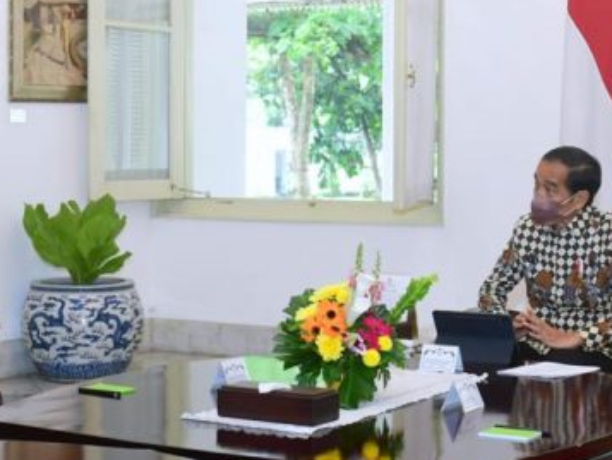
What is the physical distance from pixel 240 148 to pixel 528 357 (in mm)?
5010

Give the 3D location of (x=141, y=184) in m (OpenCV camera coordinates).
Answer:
(-0.86, -0.24, 7.94)

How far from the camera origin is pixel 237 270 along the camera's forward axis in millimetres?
8182

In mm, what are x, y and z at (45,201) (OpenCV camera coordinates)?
(-1300, -141, 7603)

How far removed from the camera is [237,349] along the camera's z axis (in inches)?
318

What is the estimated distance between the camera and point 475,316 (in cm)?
434

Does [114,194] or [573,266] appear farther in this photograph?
[114,194]

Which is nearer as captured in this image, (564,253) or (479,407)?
(479,407)

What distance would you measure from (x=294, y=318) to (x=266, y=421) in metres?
0.29

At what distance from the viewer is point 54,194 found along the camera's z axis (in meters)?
7.64

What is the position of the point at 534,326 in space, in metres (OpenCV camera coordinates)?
(0.70, 0.30, 4.73)

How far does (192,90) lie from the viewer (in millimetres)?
8294

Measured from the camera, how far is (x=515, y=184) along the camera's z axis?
7.35 m

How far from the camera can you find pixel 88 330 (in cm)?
715

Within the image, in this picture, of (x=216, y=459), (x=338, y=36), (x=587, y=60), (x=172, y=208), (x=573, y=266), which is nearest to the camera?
(x=216, y=459)

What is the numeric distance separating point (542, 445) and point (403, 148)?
163 inches

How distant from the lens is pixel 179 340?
8285 millimetres

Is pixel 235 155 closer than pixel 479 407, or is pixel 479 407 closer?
pixel 479 407

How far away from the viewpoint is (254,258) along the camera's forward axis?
320 inches

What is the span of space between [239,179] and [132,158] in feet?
6.59

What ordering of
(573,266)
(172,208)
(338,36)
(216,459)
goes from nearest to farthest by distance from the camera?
(216,459) → (573,266) → (172,208) → (338,36)

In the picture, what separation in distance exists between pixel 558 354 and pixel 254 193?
7.25 m

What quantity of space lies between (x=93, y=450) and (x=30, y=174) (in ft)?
15.3
